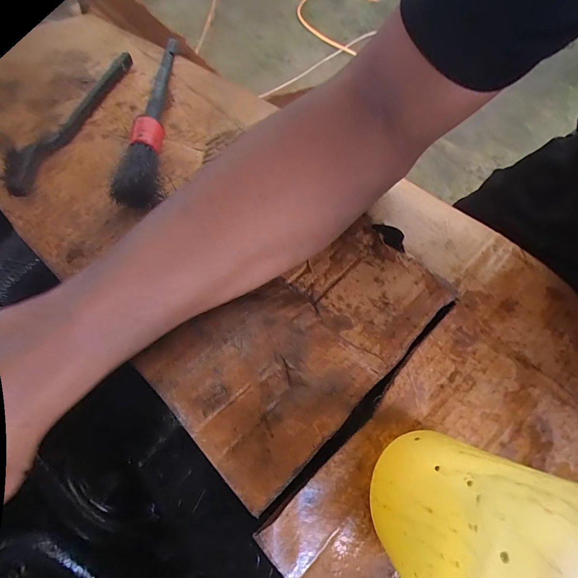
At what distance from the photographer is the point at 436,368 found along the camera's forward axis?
0.767 ft

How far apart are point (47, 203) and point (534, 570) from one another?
13.47 inches

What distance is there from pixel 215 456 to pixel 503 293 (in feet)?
0.747

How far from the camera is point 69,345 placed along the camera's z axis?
0.167 metres

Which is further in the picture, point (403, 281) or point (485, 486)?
point (403, 281)

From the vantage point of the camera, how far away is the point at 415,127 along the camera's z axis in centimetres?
21.9

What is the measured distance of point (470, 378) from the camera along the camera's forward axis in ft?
0.768

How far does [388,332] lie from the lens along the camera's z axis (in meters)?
0.238

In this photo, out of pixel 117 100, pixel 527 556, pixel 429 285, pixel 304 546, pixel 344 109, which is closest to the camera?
pixel 527 556

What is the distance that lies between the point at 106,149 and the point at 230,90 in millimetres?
141

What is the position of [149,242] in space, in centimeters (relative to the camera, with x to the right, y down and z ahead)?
(-7.8, -2.6, 19.5)

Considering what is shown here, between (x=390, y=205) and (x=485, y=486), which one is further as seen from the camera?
(x=390, y=205)

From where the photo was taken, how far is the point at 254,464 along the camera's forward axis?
184 mm

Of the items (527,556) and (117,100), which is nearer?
(527,556)

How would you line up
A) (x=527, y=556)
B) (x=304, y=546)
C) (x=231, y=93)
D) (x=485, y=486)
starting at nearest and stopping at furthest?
(x=527, y=556)
(x=485, y=486)
(x=304, y=546)
(x=231, y=93)

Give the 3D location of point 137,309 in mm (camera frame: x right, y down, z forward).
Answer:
(-78, 10, 179)

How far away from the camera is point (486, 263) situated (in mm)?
273

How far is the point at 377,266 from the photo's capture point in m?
0.260

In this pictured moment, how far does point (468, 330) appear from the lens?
24.7 centimetres

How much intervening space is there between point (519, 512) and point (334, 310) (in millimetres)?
156

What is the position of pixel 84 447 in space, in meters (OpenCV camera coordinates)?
(-0.158, 0.123, 0.271)

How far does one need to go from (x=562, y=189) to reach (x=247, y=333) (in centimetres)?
46.0

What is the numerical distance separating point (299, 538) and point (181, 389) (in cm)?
10.2
